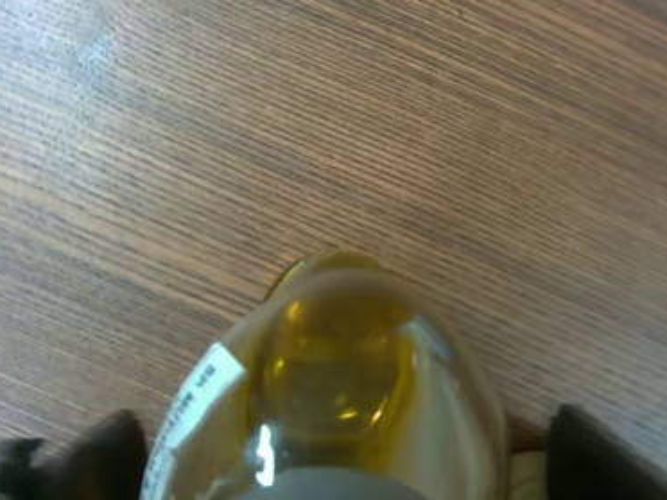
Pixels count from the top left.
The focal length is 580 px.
The range from the camera to pixel (63, 244) is 19.7 cm.
From where the picture was taken, pixel (388, 160) is about 19.7 cm away.
Along the camera's viewing axis, pixel (481, 196) is 19.8 cm out.
Seen from the camera, pixel (483, 165) lies at a depth of 19.8 cm.
Judging by eye, pixel (311, 205) is 19.7 cm from the camera.
